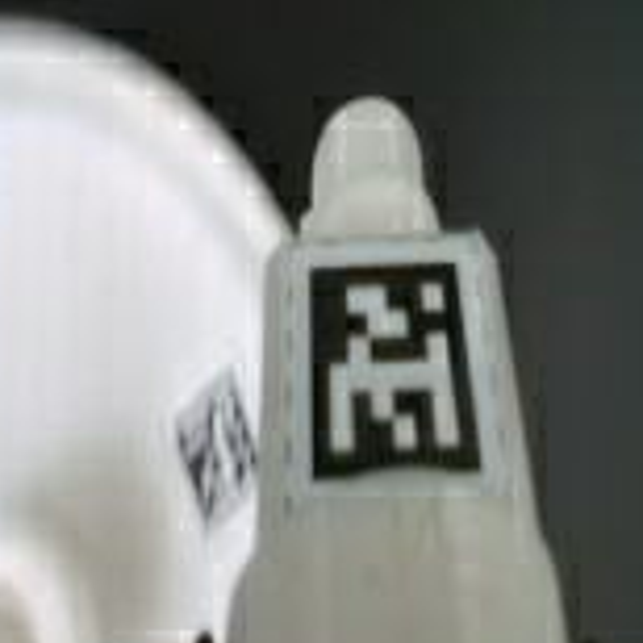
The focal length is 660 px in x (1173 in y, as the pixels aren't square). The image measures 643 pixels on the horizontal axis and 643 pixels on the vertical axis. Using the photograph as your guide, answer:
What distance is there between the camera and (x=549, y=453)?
0.213 meters

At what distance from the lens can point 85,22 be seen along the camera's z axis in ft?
0.671

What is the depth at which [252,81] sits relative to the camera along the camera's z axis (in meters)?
0.210

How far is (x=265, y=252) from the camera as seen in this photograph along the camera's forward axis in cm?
19.5

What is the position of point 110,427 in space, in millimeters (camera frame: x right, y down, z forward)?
(-60, 17, 190)

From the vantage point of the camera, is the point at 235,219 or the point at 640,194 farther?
the point at 640,194

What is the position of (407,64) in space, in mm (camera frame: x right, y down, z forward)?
(28, -48, 218)

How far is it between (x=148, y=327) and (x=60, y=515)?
38 millimetres

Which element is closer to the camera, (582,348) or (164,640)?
(164,640)

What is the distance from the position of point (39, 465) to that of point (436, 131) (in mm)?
133

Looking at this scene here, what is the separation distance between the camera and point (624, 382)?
21.9 centimetres

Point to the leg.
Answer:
[390,398]

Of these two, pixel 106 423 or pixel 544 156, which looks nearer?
pixel 106 423

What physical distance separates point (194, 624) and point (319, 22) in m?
0.112

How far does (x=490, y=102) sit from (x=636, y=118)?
2.12 inches

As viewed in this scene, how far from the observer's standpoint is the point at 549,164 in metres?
0.223

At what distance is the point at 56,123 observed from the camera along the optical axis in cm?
19.4

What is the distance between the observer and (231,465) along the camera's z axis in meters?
0.194
